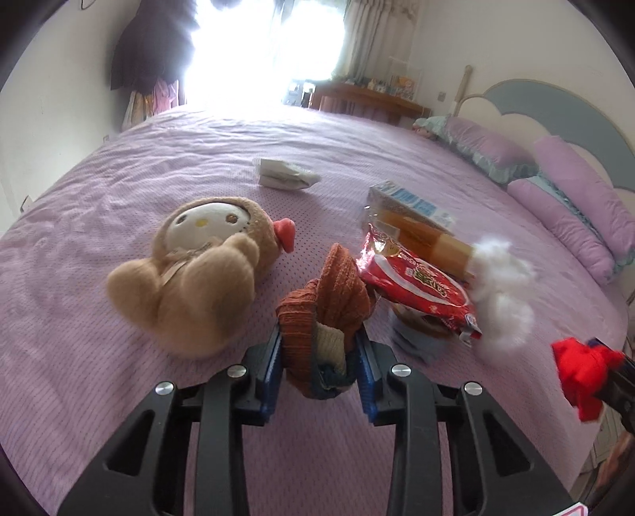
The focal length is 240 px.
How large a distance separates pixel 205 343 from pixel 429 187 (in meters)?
0.511

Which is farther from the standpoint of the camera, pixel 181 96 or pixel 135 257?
pixel 181 96

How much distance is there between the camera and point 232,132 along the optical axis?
512mm

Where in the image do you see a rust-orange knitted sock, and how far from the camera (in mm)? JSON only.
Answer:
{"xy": [326, 293], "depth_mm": 113}

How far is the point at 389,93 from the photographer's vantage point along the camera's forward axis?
1.880 metres

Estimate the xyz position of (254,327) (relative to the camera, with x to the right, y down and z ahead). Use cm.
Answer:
(-4.1, 4.0, 15.0)

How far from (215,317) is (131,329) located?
8.6 cm

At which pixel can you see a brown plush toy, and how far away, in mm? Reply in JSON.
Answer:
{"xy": [198, 274], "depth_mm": 94}

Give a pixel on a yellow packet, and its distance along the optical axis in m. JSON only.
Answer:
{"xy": [432, 238], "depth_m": 0.207}

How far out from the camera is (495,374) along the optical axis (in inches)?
5.93

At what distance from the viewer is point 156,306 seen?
0.094 meters

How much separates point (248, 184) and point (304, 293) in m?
0.232

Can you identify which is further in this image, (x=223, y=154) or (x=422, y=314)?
(x=223, y=154)

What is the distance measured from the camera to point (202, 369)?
120 millimetres

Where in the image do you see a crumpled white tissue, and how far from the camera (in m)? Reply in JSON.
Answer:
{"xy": [283, 174], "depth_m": 0.280}

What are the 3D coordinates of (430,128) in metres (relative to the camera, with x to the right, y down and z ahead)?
(0.666, -0.823, 1.185)

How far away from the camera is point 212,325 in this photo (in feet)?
0.324

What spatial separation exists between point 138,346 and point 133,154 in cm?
44.1

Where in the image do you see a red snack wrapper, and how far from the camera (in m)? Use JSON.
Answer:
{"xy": [417, 289], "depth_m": 0.133}

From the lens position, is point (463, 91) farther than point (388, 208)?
Yes

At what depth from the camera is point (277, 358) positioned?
8.9cm

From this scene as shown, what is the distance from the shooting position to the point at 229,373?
75mm
